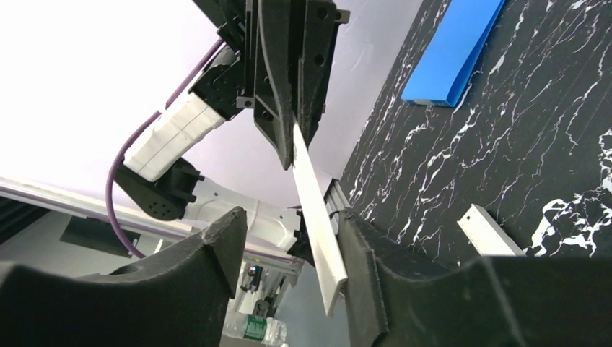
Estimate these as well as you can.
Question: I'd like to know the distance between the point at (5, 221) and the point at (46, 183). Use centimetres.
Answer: 308.4 centimetres

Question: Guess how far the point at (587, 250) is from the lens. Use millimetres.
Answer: 256 millimetres

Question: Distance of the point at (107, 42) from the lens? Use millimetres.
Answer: 719 millimetres

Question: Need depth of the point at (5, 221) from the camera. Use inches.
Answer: 116.2 inches

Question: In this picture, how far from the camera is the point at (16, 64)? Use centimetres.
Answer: 71.3 centimetres

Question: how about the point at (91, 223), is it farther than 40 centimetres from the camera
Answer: yes

